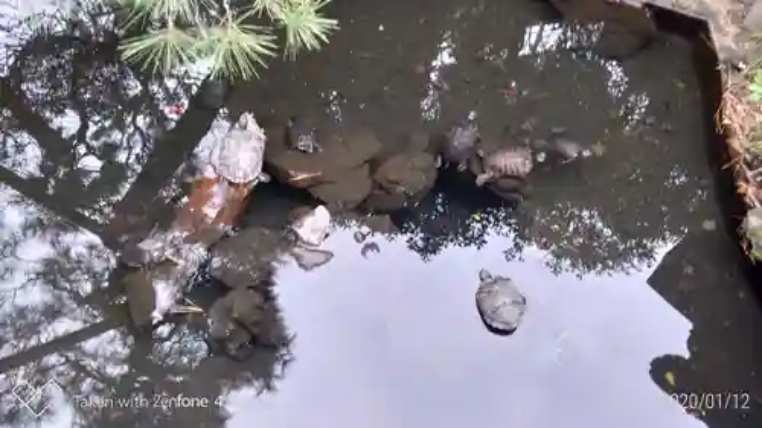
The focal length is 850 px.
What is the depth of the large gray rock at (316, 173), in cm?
282.6
